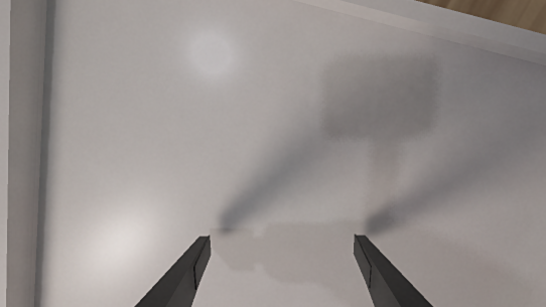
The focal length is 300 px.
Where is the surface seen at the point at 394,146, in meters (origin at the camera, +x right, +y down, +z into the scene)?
(0.064, -0.004, 0.153)

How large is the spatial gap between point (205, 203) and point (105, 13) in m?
0.107

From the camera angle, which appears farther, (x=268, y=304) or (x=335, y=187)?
(x=268, y=304)

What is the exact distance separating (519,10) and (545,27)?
0.052 feet

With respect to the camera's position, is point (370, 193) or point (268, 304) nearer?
point (370, 193)

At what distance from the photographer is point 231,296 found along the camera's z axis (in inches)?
7.12

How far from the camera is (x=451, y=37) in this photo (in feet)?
0.437

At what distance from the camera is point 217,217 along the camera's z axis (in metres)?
0.168

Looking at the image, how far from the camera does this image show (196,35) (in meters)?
0.144

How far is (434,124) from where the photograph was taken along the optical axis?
150 mm

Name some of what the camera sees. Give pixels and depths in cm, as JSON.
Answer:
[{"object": "tray", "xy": [284, 153], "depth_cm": 15.7}]

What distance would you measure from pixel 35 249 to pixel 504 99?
0.271m

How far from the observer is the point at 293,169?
0.522 ft

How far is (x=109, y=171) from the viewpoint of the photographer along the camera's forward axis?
164 mm

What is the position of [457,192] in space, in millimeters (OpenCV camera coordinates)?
(100, 21, 158)

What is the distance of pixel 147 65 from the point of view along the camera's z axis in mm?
149

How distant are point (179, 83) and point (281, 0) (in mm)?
64

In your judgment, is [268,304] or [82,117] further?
[268,304]
